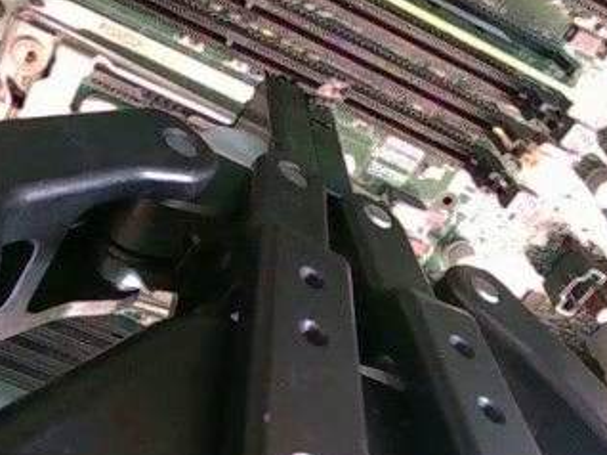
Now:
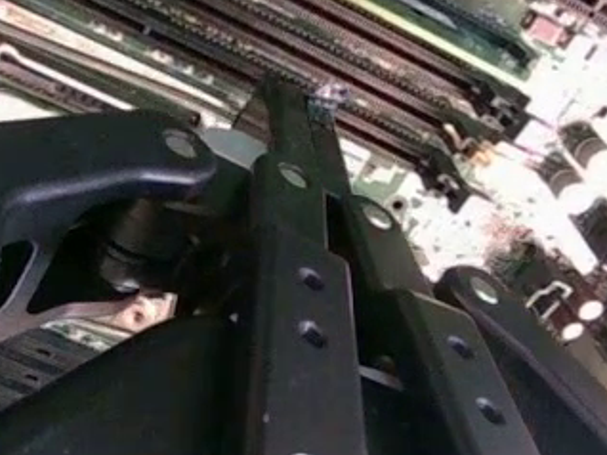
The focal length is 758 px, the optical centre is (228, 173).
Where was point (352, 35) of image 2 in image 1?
[413, 47]
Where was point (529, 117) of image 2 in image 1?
[573, 121]
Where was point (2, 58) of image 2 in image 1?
[97, 67]
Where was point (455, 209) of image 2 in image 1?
[504, 204]
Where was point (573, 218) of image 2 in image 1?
[606, 212]
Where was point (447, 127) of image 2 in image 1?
[496, 129]
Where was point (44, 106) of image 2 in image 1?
[133, 110]
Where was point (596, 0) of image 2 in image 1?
out of view
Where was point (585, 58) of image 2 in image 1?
out of view
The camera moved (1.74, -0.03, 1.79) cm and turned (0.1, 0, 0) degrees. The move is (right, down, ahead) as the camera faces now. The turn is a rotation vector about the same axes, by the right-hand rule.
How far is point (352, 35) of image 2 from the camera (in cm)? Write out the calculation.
Match in image 1: (413, 47)
Lens distortion: small
Without the rotation = (413, 47) rotated by (-0.1, 0, 0) degrees = (413, 48)
Disparity in x = 413 - 352 = 61 px
Pixels from centre = 413 - 228 = 185 px
Depth = (focal length * move right - pixels from centre * move ahead) / disparity = (758 * 1.74 - 185 * 1.79) / 61 = (1318.92 - 331.15) / 61 = 987.77 / 61 = 16.2 cm
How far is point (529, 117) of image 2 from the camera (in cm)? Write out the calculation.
Match in image 1: (573, 121)
Lens distortion: small
Without the rotation = (573, 121) rotated by (-0.1, 0, 0) degrees = (573, 122)
Disparity in x = 573 - 529 = 44 px
Pixels from centre = 573 - 228 = 345 px
Depth = (focal length * move right - pixels from centre * move ahead) / disparity = (758 * 1.74 - 345 * 1.79) / 44 = (1318.92 - 617.55) / 44 = 701.37 / 44 = 15.9 cm
